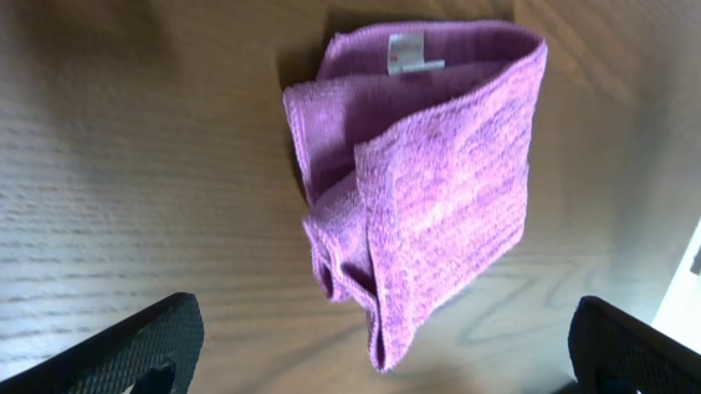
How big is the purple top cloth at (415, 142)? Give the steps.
Physical span ≈ 15.8 cm
Edge pixels: (414, 22), (419, 324)
Span in pixels = √((419 - 414)² + (324 - 22)²) = 302 px
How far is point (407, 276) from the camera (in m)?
0.183
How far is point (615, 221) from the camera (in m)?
0.507
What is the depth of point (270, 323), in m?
0.207
